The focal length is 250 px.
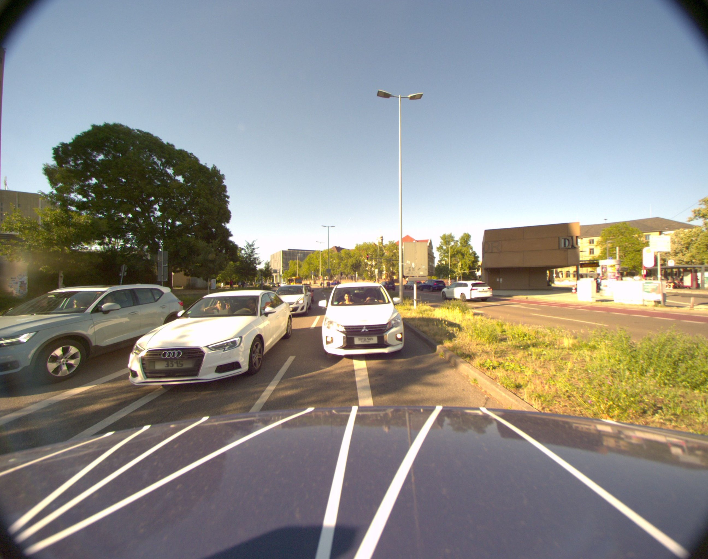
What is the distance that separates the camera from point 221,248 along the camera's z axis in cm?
3280

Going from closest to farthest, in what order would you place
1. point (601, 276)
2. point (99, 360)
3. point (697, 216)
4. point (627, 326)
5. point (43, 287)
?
point (99, 360) < point (627, 326) < point (601, 276) < point (43, 287) < point (697, 216)

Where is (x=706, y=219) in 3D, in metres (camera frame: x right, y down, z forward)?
(78.77, -14.16, 55.78)

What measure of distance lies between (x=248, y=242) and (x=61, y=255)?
23.5m

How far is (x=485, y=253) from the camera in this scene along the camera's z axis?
3068 centimetres

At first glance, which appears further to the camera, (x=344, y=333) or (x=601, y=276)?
(x=601, y=276)

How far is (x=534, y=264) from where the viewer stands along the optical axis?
2853 centimetres

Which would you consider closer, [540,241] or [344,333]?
[344,333]

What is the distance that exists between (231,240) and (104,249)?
18.0 metres

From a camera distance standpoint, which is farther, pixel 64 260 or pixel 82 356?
pixel 64 260

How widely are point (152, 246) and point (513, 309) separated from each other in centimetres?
3571

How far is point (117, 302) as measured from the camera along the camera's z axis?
574 cm

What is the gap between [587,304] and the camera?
14088mm

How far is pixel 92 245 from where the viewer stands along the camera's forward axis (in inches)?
413

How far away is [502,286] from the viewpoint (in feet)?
108

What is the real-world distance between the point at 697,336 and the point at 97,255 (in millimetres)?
21501

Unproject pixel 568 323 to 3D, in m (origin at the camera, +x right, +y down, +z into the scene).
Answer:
(7.73, 1.51, 9.04)

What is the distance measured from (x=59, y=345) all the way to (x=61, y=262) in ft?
28.9

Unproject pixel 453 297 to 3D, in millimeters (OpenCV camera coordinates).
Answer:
(7340, 1115, 18588)

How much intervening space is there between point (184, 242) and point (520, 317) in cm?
2989

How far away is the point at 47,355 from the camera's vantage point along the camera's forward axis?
402 cm

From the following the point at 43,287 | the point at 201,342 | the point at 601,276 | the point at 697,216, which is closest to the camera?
the point at 201,342

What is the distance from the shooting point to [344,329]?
464 centimetres
